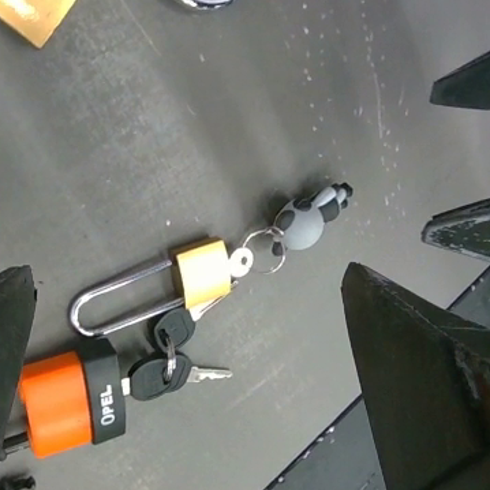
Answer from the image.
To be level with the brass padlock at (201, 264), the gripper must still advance 6.5cm.
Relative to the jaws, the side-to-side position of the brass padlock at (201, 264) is 0.7cm to the right.
